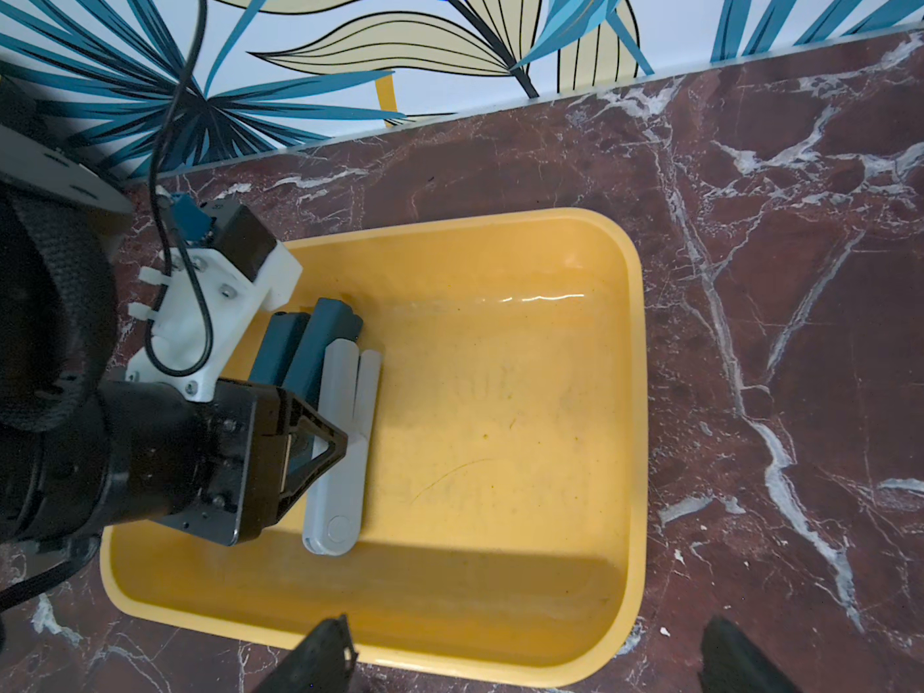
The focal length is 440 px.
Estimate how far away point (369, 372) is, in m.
0.35
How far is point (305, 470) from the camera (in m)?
0.26
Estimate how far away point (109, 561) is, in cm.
28.8
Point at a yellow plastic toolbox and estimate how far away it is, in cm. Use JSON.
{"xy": [489, 579], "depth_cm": 28.9}
